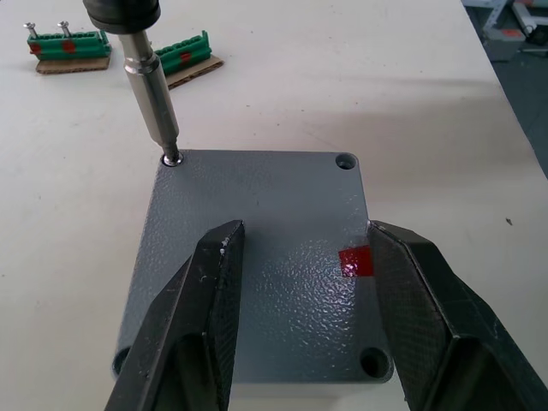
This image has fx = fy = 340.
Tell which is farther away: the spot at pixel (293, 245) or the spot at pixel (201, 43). The spot at pixel (201, 43)
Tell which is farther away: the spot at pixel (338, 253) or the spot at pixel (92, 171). The spot at pixel (92, 171)
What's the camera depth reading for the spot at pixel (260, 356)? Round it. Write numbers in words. Three inches
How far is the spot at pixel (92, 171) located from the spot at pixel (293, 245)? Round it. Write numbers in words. Five inches
